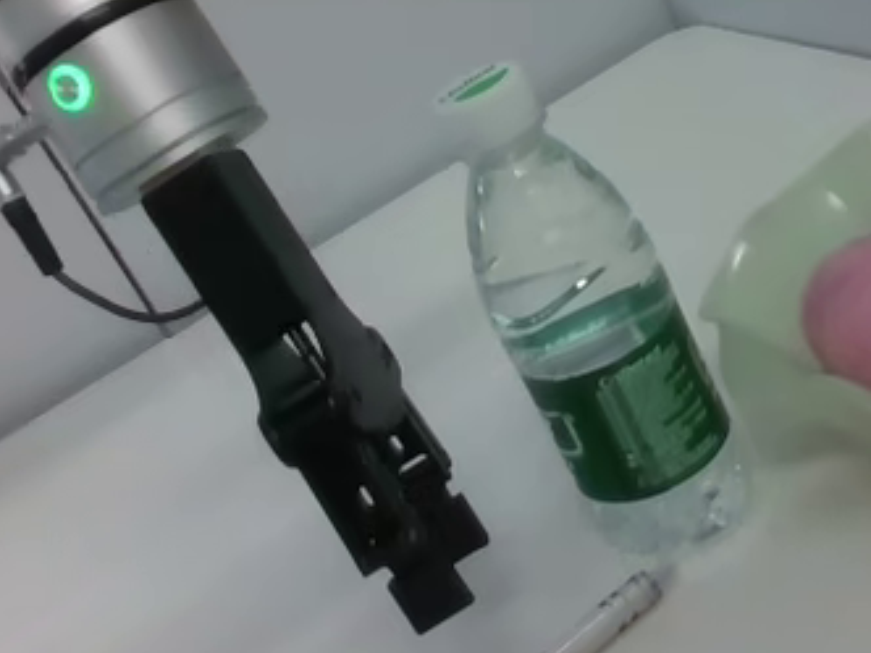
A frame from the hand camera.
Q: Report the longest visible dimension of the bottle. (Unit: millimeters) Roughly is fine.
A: 177
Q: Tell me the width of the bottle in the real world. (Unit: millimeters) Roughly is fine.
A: 58
